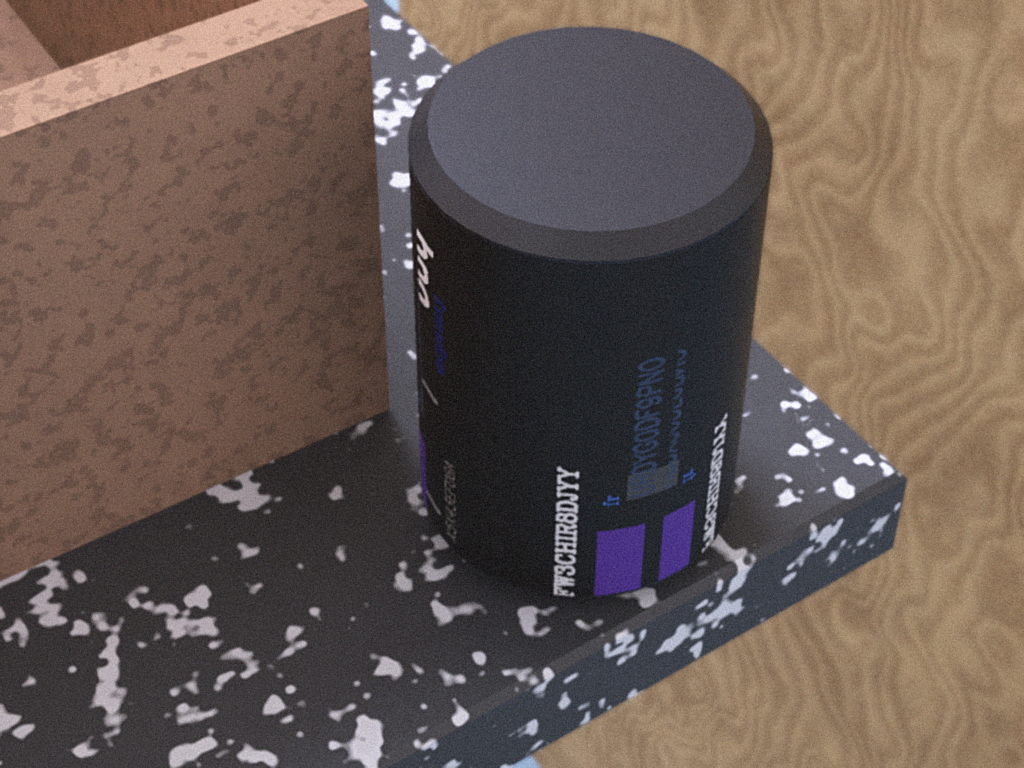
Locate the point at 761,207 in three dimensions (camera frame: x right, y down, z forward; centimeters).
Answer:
(5.0, -3.5, 41.9)

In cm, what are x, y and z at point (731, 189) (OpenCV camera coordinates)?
(4.3, -3.8, 40.9)

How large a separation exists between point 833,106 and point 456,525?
1.595 feet

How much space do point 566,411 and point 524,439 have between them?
0.014m

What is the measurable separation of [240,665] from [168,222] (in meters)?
0.100

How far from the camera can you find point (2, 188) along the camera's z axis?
411 millimetres

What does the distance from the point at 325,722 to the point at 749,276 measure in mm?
132

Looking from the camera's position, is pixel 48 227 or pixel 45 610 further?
pixel 45 610

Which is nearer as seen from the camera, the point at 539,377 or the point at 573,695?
the point at 539,377

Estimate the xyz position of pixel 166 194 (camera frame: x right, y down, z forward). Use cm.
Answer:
(-7.2, -3.9, 43.5)

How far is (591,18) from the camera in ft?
3.453

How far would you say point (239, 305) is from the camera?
0.468 meters

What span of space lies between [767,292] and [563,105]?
602 mm

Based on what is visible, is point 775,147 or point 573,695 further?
point 775,147

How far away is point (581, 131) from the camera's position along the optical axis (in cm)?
42.1

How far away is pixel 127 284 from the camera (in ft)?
1.460

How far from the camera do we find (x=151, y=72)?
1.370 ft

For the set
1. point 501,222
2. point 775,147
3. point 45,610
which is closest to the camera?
point 501,222

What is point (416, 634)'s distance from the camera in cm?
47.0

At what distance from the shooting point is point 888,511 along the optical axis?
20.13 inches

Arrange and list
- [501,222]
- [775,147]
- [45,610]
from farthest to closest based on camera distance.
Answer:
[775,147] → [45,610] → [501,222]

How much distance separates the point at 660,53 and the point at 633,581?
118mm

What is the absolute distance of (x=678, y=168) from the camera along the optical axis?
1.355 ft
